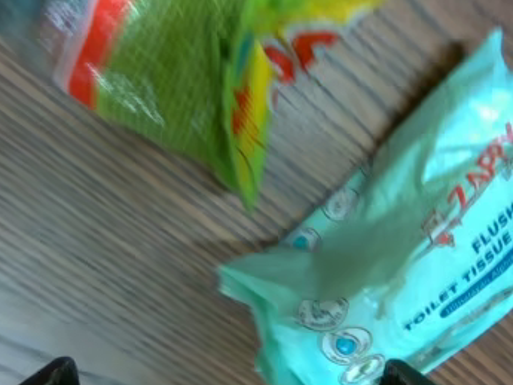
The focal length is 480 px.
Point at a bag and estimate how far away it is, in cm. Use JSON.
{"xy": [414, 260], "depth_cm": 12.8}
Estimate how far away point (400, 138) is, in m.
0.150
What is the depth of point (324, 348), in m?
0.131
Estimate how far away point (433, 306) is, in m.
0.133
